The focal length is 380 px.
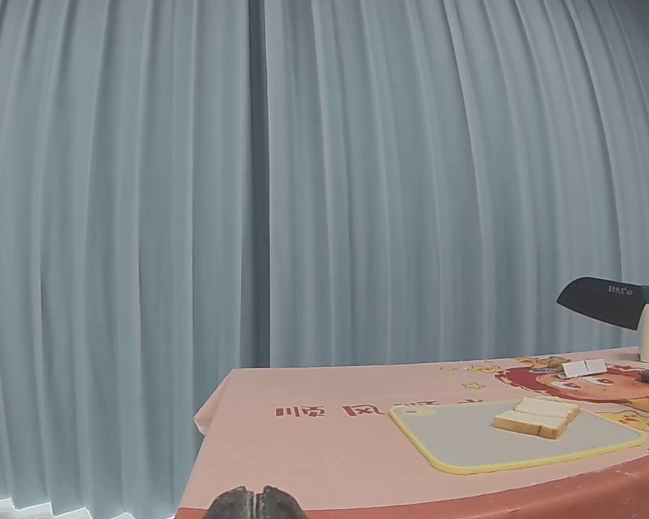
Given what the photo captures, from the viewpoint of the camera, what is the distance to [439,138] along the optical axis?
1.462m

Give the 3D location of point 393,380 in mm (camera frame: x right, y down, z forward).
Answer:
(130, 215, 671)

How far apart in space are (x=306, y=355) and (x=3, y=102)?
1624 mm

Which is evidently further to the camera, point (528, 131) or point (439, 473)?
point (528, 131)

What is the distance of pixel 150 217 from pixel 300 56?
0.853m

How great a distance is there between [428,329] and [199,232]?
889 mm

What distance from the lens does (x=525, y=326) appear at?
1.436 m

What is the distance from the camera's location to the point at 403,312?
137.4 centimetres

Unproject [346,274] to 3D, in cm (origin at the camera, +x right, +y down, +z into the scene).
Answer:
(7.7, 5.1, 134.3)

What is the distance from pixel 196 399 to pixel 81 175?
93.2 cm

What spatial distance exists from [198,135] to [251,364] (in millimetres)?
837

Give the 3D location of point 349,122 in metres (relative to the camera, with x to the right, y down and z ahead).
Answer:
(0.106, -0.518, 1.419)

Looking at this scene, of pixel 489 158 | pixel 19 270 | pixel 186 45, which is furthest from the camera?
pixel 489 158

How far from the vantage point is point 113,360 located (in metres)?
1.191

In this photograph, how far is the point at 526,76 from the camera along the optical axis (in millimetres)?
1568

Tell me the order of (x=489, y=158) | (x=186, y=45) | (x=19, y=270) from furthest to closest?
(x=489, y=158)
(x=186, y=45)
(x=19, y=270)

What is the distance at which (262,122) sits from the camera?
1340 millimetres

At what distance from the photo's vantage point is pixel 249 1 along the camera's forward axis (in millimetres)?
1402

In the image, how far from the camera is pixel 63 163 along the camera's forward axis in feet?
3.985

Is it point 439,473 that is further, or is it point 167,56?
point 167,56

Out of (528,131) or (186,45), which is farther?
(528,131)

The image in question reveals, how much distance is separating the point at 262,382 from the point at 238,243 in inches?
26.47

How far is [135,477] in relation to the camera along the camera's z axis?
1141mm
